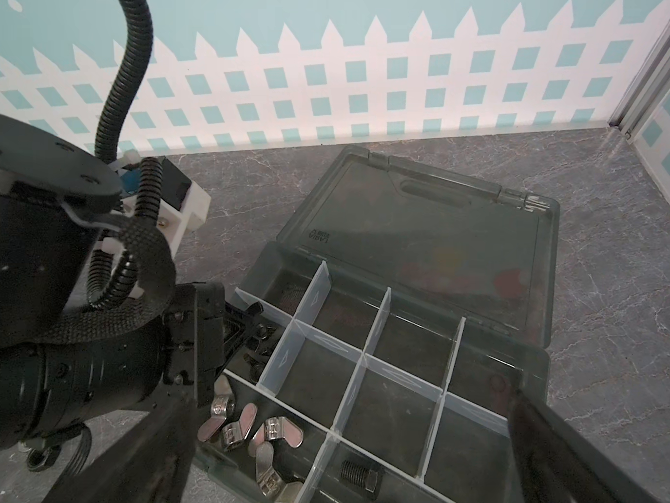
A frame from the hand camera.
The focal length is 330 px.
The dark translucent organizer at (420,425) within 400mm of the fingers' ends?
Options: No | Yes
Yes

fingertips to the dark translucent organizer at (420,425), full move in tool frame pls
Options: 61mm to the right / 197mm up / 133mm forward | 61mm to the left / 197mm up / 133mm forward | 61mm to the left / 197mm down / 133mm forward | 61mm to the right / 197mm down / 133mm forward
61mm to the right / 197mm down / 133mm forward

